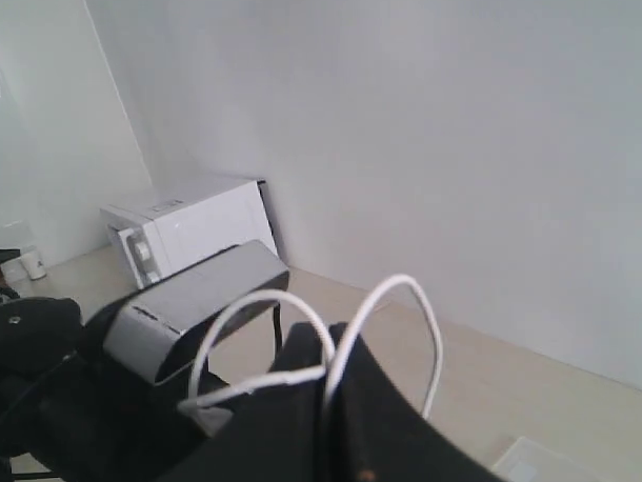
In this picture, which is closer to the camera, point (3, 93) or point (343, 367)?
point (343, 367)

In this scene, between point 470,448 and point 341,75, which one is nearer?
point 470,448

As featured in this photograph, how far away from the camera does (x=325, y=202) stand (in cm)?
110.5

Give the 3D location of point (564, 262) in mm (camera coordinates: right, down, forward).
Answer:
(322, 28, 691)

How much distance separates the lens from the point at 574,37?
1.850 feet

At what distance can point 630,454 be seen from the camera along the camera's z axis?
1.964 feet

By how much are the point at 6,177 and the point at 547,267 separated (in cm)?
184.0

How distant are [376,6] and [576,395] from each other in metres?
0.615

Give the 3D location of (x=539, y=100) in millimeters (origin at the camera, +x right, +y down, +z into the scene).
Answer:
(265, -170, 625)

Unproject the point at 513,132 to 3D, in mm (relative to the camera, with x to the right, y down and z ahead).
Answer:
(250, -142, 672)

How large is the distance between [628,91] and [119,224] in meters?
1.156

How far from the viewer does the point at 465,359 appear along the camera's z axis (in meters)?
0.827

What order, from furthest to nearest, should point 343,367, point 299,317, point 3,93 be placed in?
point 3,93
point 299,317
point 343,367

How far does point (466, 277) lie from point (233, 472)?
0.826m

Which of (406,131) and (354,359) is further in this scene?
(406,131)

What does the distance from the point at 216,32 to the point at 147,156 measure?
920 mm

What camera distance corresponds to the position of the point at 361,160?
94.9cm

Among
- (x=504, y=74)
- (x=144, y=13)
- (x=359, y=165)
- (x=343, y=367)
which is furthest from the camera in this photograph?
(x=144, y=13)

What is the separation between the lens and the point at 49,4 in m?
1.800

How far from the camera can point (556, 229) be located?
68.1 centimetres

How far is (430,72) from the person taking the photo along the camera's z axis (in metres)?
0.738

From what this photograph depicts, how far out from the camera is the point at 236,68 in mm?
1183

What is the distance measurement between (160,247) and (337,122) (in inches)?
19.79
